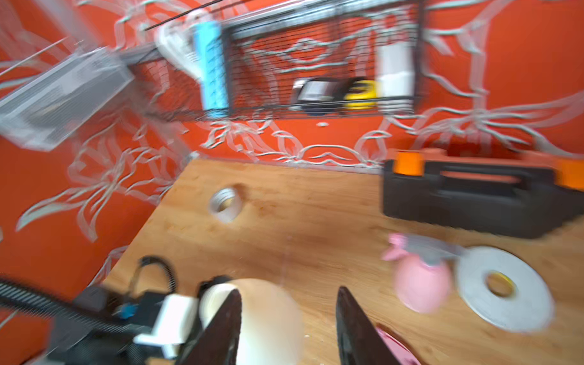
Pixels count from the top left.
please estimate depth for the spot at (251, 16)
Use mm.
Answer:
About 386 millimetres
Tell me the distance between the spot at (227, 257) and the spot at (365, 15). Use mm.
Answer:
About 579 millimetres
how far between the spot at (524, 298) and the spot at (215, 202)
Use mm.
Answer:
About 700 millimetres
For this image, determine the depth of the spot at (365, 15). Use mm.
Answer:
About 351 millimetres
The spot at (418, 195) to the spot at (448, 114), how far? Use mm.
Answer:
About 191 millimetres
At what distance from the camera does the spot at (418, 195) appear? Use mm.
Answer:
About 378 millimetres
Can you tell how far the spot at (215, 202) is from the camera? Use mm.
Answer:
About 665 millimetres
